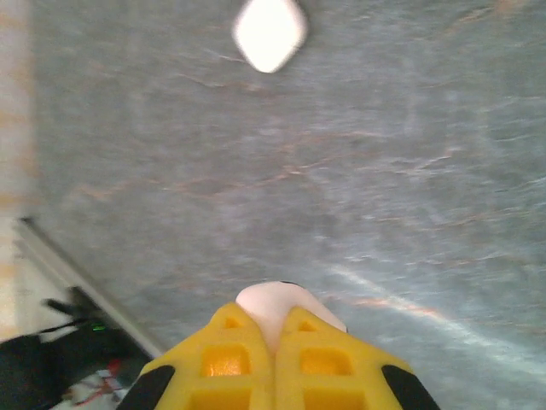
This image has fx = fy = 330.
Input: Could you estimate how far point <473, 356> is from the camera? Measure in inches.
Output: 7.4 inches
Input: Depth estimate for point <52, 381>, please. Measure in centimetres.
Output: 36.6 centimetres
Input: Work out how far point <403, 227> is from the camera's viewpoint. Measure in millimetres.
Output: 200 millimetres
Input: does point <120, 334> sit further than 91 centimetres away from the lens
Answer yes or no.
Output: no
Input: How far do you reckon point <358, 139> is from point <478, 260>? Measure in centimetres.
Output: 9.5 centimetres
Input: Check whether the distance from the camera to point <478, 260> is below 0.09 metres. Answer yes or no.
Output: no
